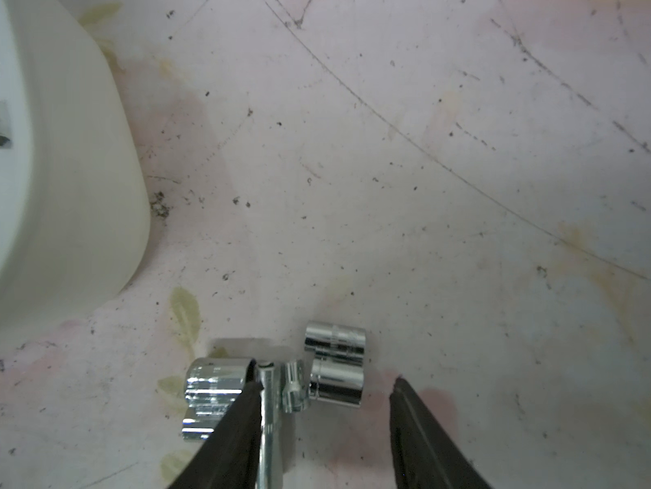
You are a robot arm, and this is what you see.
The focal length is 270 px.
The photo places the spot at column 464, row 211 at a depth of 12.6 centimetres.
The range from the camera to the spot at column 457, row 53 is 13.4 centimetres.
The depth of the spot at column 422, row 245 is 12.5 centimetres.
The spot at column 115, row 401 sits 12.6 centimetres from the camera.
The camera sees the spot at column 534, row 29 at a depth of 13.3 centimetres.
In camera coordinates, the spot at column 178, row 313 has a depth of 12.9 centimetres.
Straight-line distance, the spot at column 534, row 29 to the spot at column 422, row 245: 11.5 centimetres.
